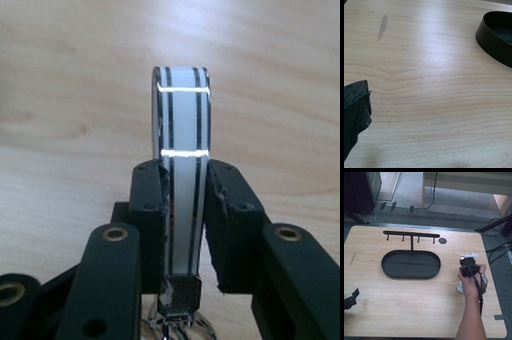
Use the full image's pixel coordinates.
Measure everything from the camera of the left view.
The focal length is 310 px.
Q: What's the range from the camera to pixel x=30, y=93?
A: 7.3 inches
Q: How much more depth does pixel x=204, y=37 have than pixel x=167, y=98?
A: 5.8 inches
Q: pixel x=187, y=251 further from lens than pixel x=159, y=258
A: Yes
Q: Find the distance between pixel x=299, y=102 and the camera.
A: 9.5 inches
Q: Checking: how far is pixel x=315, y=165 from my camera right now?
A: 8.7 inches
Q: Work out how far pixel x=299, y=102 is from pixel x=187, y=251.
A: 7.2 inches
